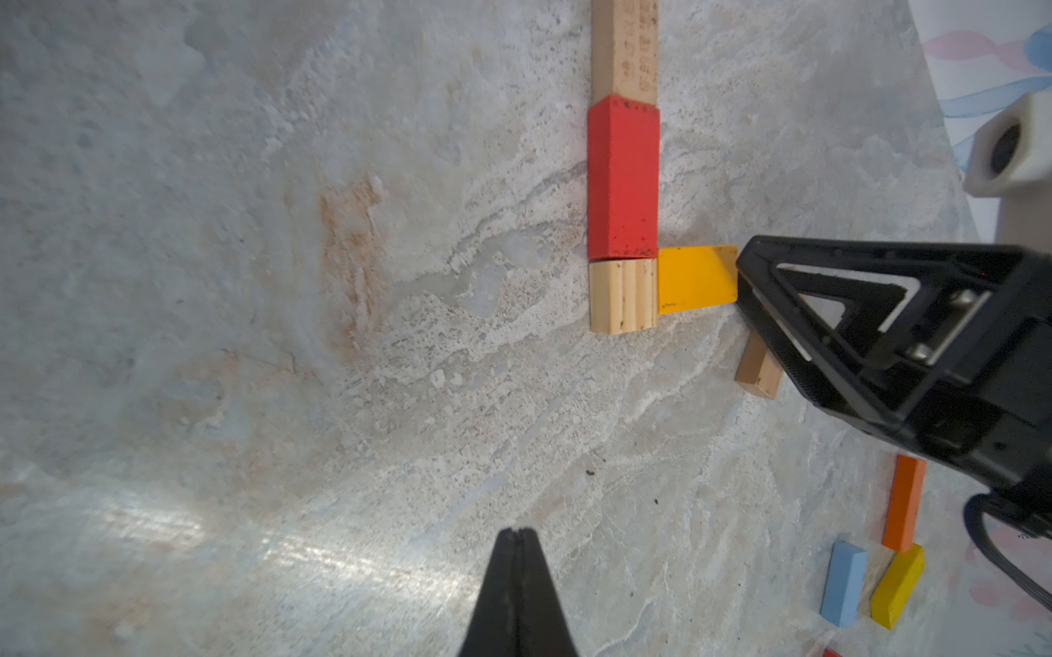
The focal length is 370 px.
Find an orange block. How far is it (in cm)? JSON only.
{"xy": [905, 502], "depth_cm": 36.9}
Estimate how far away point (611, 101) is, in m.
0.148
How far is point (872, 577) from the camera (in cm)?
37.6
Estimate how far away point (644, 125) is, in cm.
15.7
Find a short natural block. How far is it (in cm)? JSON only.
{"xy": [622, 295], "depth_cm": 16.0}
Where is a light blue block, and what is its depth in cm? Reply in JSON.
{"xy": [843, 581], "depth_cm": 31.3}
